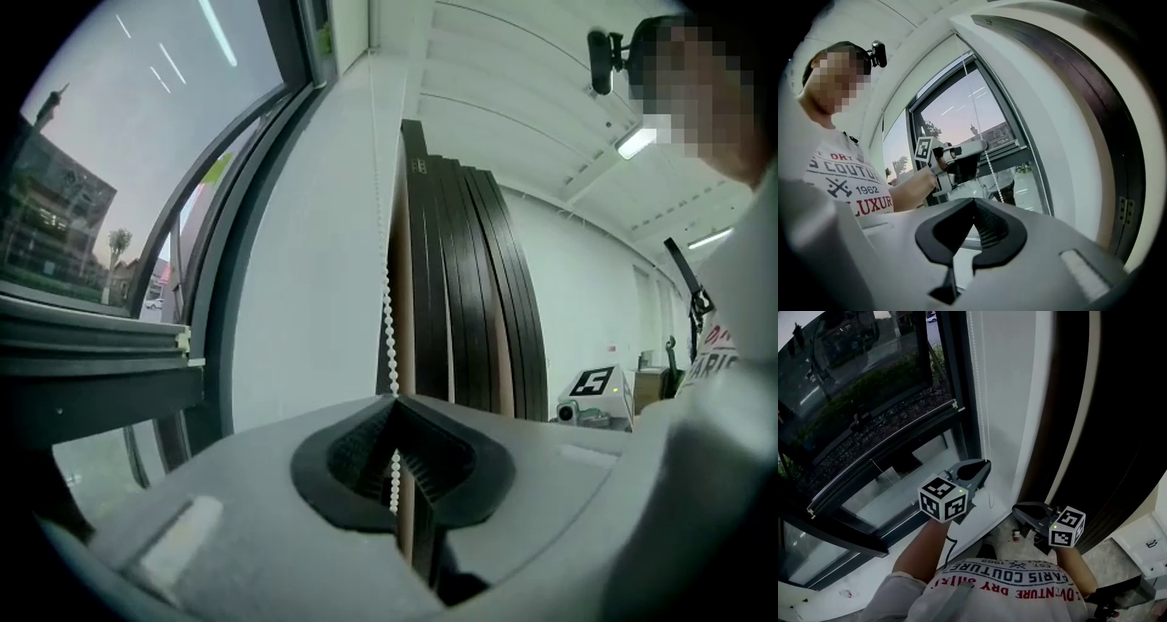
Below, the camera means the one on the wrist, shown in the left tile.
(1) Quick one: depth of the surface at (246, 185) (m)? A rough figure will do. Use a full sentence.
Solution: The depth of the surface at (246, 185) is 0.25 m.
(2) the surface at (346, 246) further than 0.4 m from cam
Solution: No.
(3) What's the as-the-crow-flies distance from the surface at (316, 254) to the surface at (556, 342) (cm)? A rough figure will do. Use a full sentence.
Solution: The actual distance between the surface at (316, 254) and the surface at (556, 342) is close to 201 cm.
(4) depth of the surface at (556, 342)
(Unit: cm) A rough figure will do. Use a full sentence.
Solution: Measured from the camera, the surface at (556, 342) is 135 cm away.
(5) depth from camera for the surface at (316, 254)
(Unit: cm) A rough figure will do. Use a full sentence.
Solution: Relative to the camera, the surface at (316, 254) sits at a depth of 29 cm.
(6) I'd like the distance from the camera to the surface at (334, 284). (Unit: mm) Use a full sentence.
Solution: The range from the camera to the surface at (334, 284) is 280 mm.
